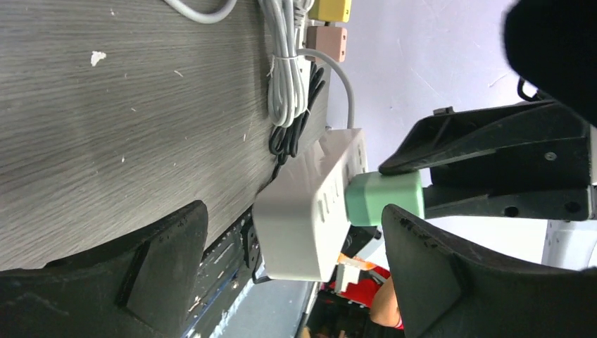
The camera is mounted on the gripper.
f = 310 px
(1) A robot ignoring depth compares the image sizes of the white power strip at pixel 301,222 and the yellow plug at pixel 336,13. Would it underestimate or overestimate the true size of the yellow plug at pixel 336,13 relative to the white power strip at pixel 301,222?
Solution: underestimate
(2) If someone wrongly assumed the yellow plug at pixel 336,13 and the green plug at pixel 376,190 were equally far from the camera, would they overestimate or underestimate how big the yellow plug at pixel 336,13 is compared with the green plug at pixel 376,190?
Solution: underestimate
